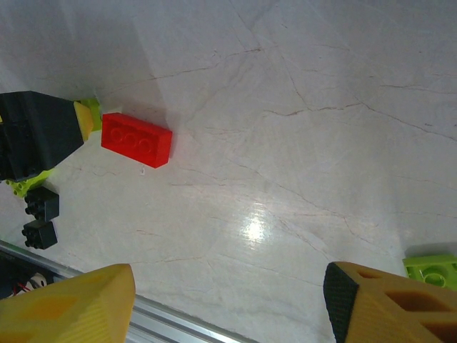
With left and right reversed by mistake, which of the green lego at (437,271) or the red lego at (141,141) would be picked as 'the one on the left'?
the green lego
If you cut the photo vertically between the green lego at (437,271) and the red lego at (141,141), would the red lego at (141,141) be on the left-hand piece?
yes
